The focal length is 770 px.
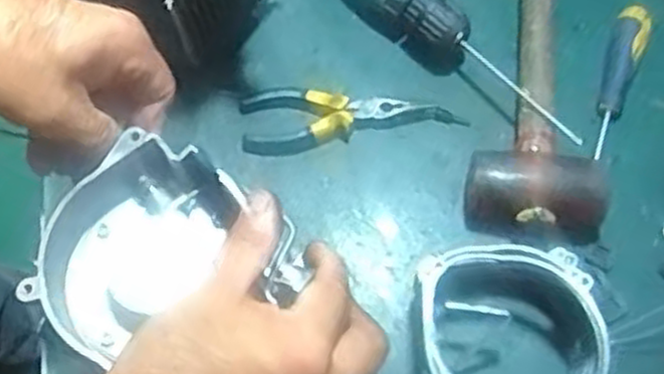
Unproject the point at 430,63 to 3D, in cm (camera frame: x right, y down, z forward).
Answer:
(8.3, -10.5, 66.1)

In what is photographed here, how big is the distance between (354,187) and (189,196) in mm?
223

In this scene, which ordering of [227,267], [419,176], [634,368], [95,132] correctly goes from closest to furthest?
[227,267] → [95,132] → [634,368] → [419,176]

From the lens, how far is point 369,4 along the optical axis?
66.1 cm

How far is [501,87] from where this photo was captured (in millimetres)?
642

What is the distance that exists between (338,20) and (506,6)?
147mm

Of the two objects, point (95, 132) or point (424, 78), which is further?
point (424, 78)

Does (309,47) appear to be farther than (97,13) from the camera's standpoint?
Yes

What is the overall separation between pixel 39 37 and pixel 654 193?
18.38 inches

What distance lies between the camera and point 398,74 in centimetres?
65.7

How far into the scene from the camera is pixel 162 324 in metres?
0.326

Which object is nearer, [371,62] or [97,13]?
[97,13]

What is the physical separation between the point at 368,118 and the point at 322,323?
0.323 m

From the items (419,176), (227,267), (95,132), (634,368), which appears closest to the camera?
(227,267)

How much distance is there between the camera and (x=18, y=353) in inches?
38.53

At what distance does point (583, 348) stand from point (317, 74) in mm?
299

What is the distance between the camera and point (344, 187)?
2.047 feet

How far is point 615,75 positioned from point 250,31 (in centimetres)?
30.6

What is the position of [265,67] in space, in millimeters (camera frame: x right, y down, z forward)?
(-57, -102, 658)

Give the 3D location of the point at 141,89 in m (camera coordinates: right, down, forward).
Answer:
(-0.103, -0.052, 0.411)

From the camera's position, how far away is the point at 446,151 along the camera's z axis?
627 millimetres

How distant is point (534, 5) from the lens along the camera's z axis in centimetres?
64.3

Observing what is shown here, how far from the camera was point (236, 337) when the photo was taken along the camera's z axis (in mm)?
323
